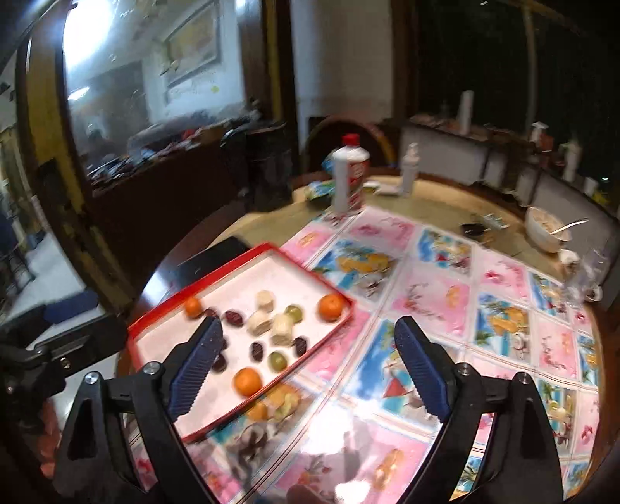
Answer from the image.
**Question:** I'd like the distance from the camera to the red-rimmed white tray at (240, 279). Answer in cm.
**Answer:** Approximately 39.4 centimeters.

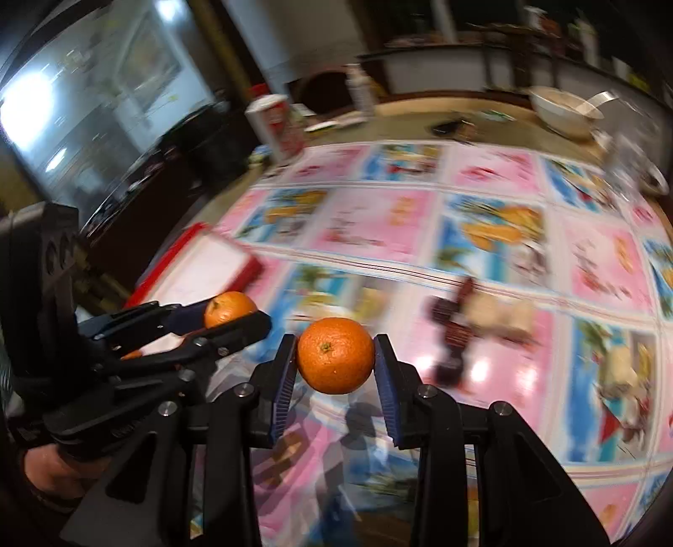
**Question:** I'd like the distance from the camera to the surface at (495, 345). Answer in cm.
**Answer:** Approximately 17.3 centimeters.

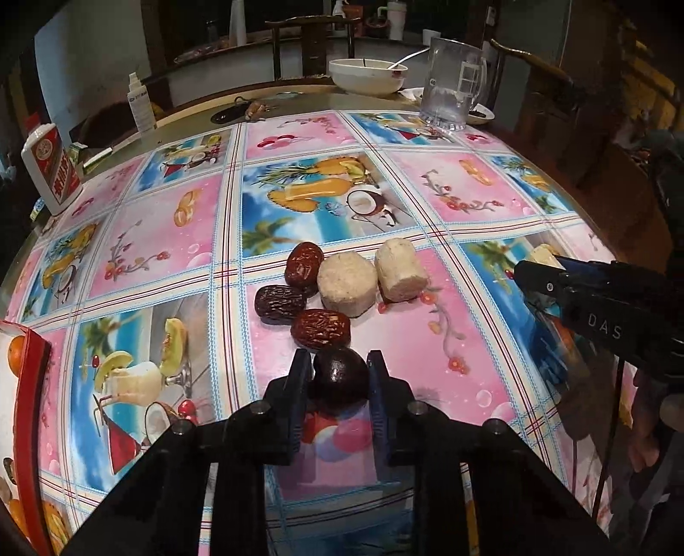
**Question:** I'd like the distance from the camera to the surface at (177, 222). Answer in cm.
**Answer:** Approximately 19.0 centimeters.

